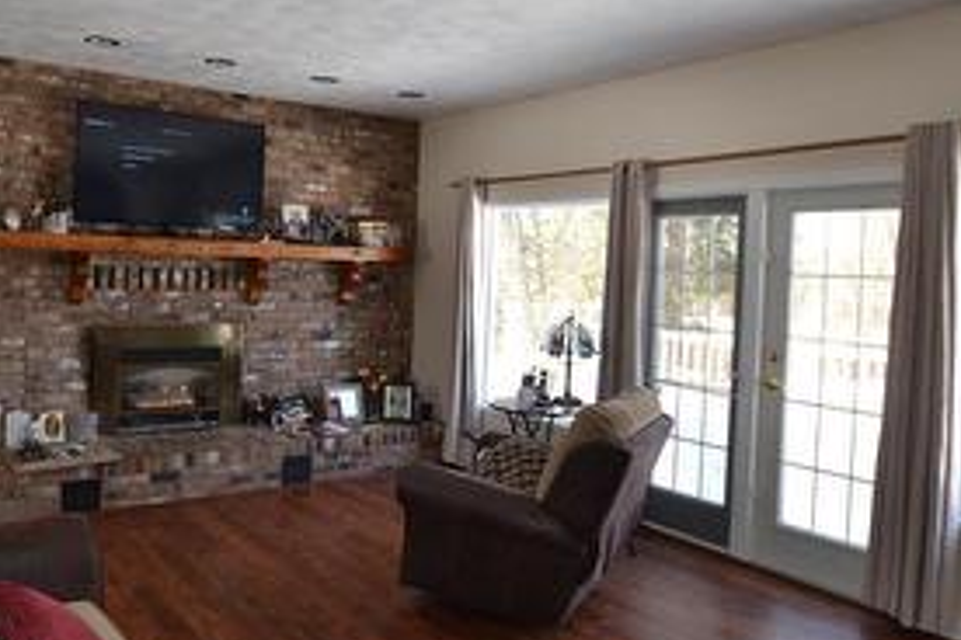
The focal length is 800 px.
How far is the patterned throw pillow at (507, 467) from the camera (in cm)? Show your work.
Edges: (474, 451), (548, 468)
Physical span ≈ 36.5 cm
Apparent span = √((548 − 474)² + (468 − 451)²) = 76 px
Depth = focal length × physical span / apparent span = 800 × 36.5 / 76 = 384.2 cm
